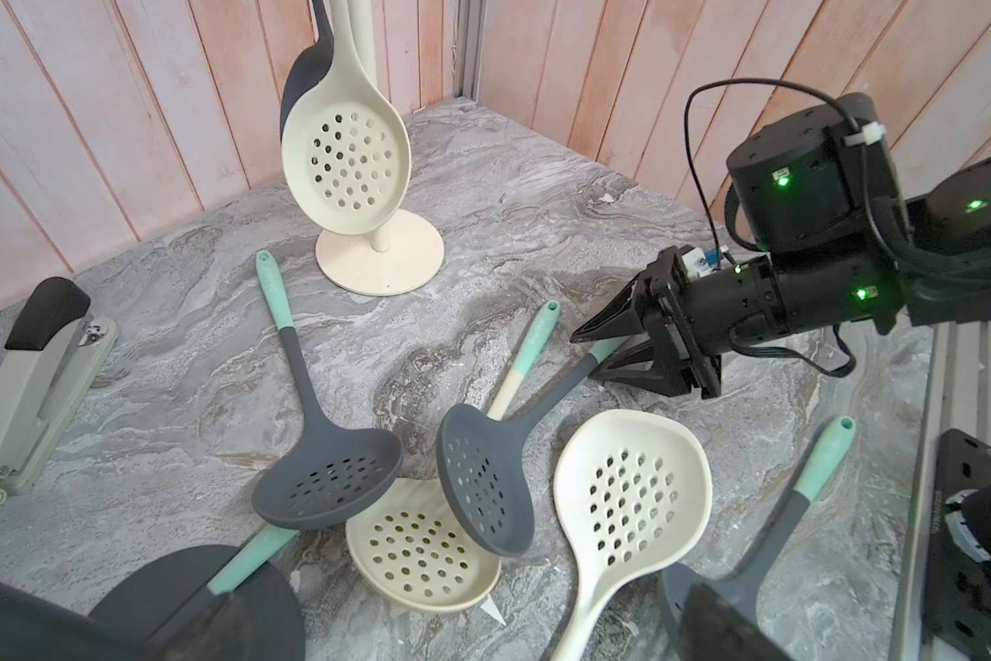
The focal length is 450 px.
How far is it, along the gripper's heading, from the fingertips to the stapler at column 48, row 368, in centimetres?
About 22.9 centimetres.
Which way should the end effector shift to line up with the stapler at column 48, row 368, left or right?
Left.
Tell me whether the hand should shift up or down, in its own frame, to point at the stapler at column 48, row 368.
Down.
